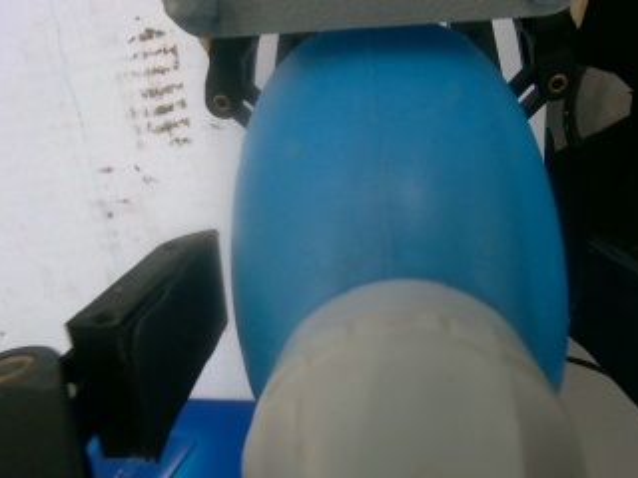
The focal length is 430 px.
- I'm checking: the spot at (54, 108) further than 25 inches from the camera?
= no
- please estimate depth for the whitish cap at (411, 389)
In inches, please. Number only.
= 2.0
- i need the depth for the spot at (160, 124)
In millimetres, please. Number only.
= 293
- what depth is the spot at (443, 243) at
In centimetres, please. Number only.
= 6.6
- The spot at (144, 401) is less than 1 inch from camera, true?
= no
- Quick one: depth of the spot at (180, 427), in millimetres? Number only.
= 315
